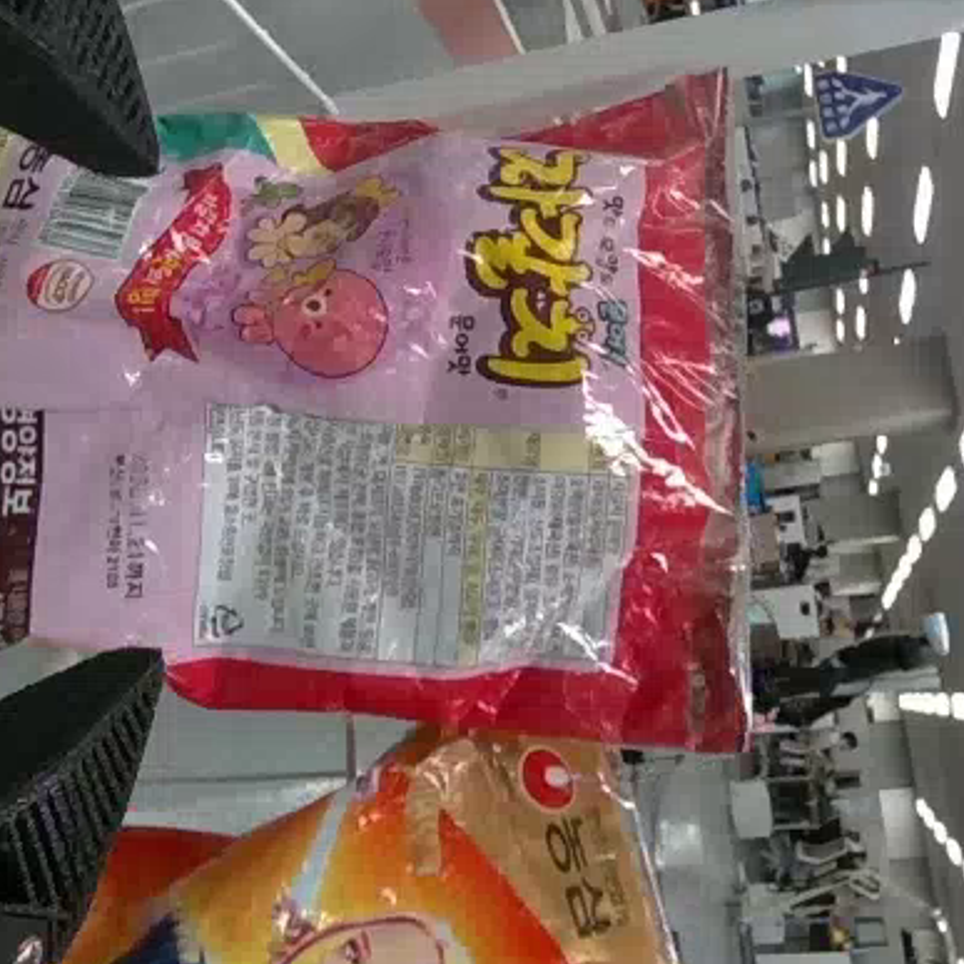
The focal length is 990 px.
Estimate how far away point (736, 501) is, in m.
0.240
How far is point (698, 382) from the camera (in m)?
0.239
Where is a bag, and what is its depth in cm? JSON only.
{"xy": [349, 414], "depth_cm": 22.8}
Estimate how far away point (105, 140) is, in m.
0.163
